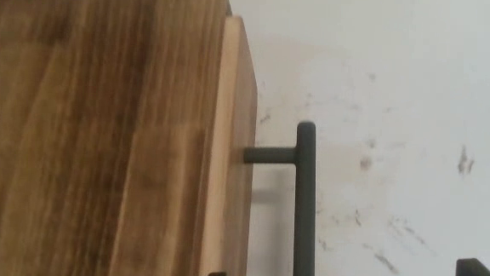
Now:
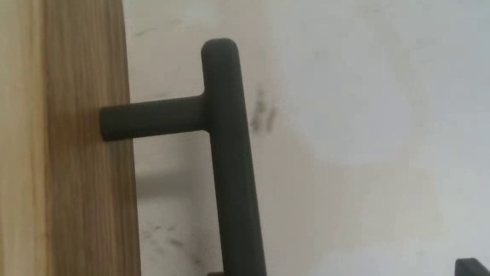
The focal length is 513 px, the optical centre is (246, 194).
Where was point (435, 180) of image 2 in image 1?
out of view
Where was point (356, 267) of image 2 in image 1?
out of view
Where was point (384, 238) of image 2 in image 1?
out of view
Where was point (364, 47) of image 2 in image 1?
out of view
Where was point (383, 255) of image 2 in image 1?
out of view
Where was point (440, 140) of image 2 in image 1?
out of view
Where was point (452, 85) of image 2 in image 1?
out of view
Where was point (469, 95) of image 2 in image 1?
out of view
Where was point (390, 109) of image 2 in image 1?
out of view
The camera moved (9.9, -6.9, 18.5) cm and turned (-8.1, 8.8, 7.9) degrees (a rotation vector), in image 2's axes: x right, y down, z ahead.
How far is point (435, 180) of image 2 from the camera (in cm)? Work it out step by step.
Same point in image 1: out of view, so can't triangulate
Estimated depth ≈ 25.4 cm
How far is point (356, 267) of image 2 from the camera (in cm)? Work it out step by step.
Same point in image 1: out of view, so can't triangulate
Estimated depth ≈ 24.5 cm
